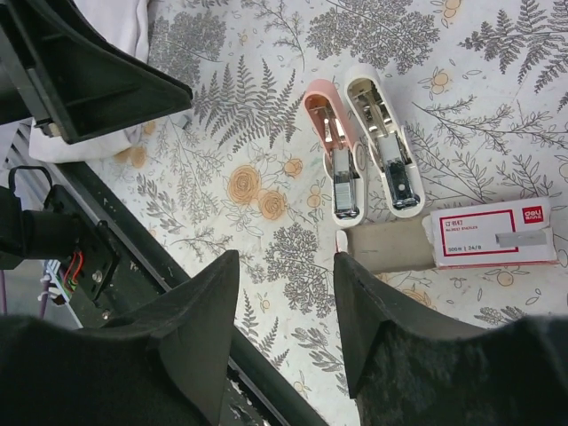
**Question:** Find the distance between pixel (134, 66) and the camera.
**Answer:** 23.0 centimetres

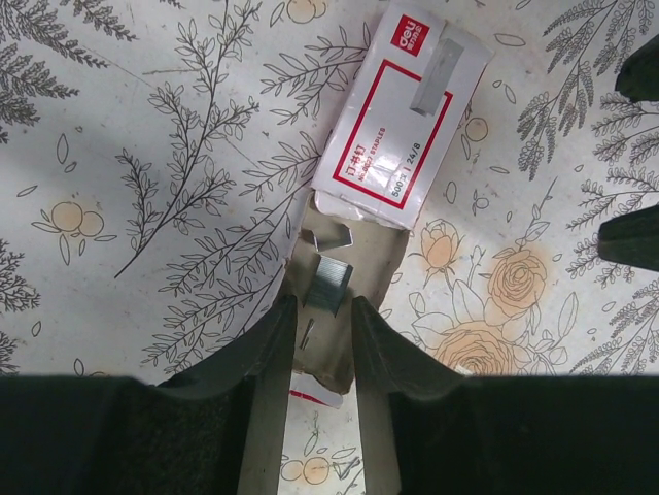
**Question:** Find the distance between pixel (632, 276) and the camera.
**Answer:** 17.6 centimetres

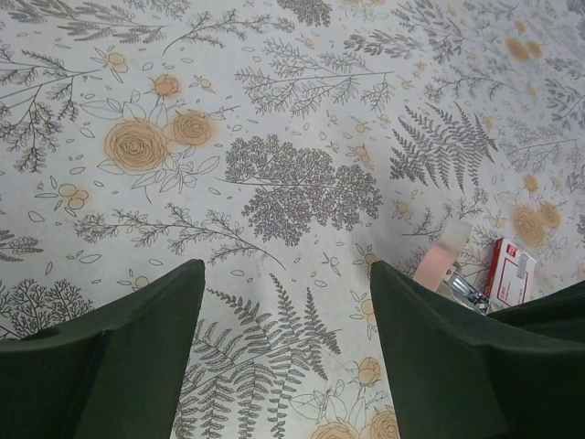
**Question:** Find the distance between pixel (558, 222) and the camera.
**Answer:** 37.6 centimetres

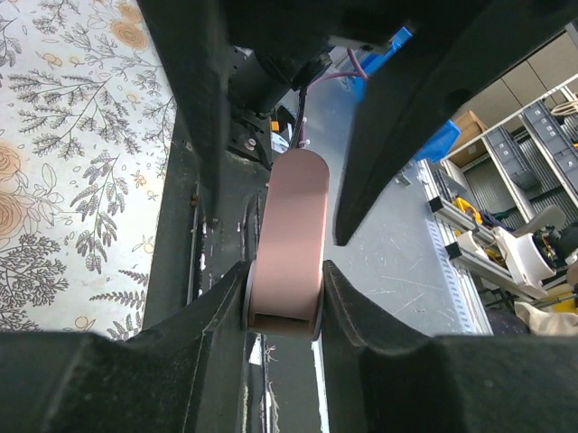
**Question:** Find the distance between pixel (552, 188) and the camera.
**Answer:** 376.0 centimetres

